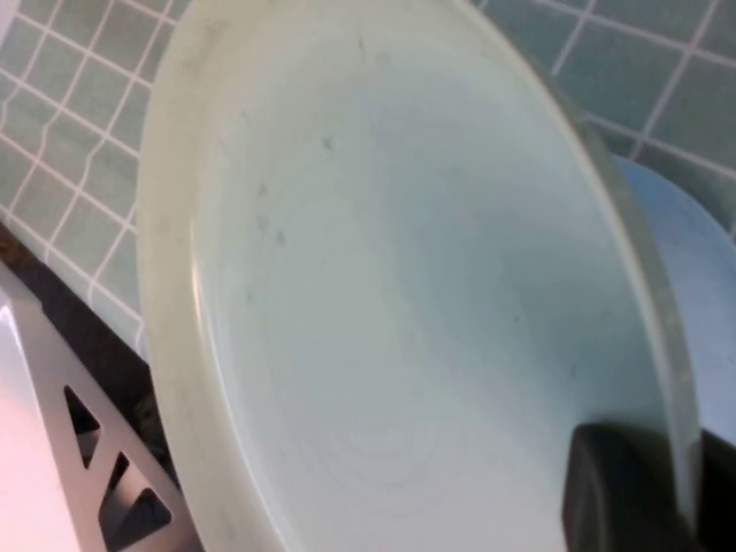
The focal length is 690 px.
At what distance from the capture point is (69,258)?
45.2 centimetres

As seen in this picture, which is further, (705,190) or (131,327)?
(131,327)

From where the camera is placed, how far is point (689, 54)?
294 mm

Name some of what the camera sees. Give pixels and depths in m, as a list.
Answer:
- light blue plate [690, 263]: 0.280 m

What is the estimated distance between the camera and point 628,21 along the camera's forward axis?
12.07 inches

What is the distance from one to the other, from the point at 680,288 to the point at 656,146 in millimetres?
63

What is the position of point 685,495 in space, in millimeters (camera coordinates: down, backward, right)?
(29, -96, 45)

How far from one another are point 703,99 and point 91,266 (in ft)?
1.16

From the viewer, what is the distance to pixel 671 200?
28.6 cm

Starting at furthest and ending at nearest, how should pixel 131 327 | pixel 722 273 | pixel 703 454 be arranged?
pixel 131 327 > pixel 722 273 > pixel 703 454

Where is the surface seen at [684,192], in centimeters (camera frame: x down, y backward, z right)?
(-3.8, -29.0, 13.5)

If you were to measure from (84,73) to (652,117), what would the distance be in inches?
13.85

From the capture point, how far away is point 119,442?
1.853 feet

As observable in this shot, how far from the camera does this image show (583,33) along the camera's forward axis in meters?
0.32

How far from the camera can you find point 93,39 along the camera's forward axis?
1.511 feet

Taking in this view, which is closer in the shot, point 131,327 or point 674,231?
point 674,231

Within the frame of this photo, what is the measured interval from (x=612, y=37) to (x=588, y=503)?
0.26 metres

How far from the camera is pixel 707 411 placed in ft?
0.89
